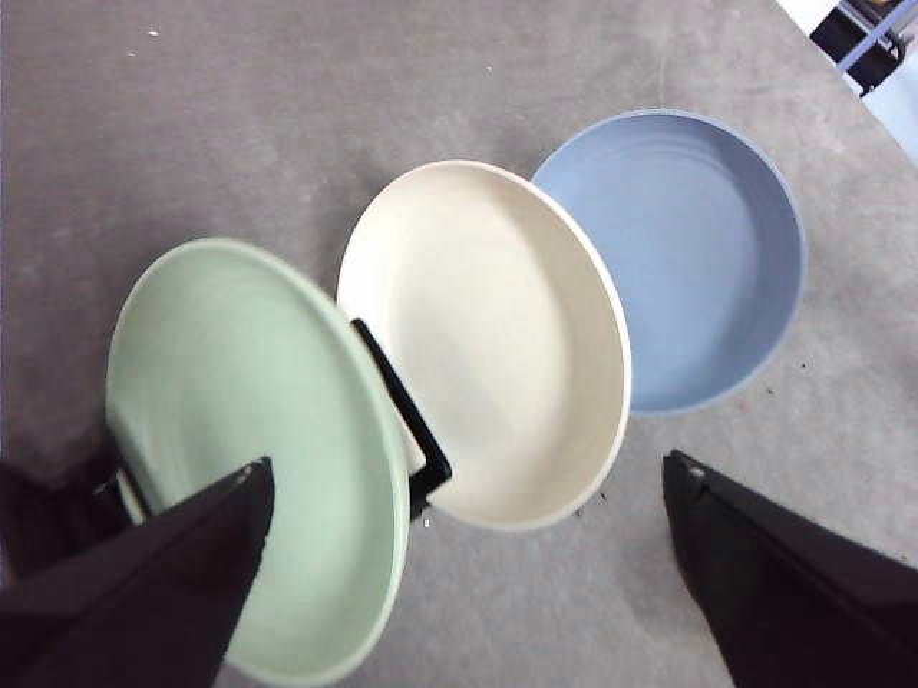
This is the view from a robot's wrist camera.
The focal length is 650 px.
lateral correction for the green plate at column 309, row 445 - left
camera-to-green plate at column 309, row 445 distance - 29.8 centimetres
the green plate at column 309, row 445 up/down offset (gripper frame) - down 7.6 centimetres
